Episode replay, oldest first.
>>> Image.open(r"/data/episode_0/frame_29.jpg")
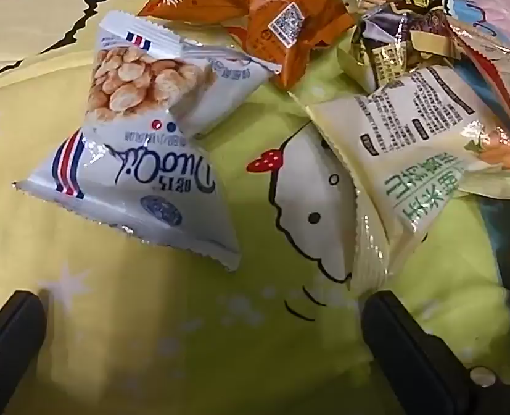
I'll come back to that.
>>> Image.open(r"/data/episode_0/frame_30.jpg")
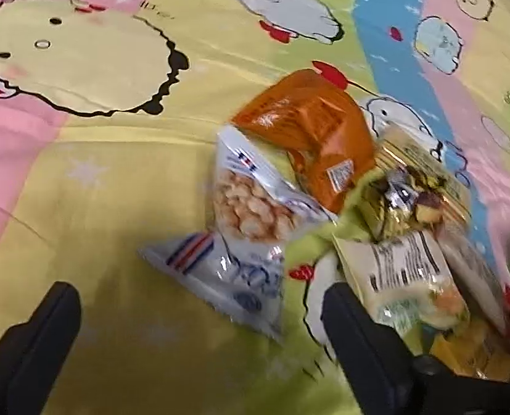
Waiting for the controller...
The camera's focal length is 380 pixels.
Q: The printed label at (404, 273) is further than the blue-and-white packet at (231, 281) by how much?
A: 41 mm.
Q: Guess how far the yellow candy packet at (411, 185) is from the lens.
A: 215 mm.
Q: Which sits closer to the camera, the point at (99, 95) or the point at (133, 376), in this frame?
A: The point at (133, 376).
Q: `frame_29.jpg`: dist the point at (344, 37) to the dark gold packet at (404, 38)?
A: 44 mm.
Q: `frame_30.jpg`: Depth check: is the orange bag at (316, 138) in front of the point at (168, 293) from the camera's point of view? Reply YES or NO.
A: NO.
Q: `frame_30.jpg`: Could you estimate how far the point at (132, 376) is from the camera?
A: 133 mm.
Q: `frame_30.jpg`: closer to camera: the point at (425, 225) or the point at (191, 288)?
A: The point at (191, 288).
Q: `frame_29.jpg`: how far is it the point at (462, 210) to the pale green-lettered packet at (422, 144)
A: 39 mm.
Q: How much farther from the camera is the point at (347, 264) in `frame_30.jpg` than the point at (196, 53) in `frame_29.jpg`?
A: 85 mm.
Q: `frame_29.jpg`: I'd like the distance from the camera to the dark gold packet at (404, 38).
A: 134 mm.
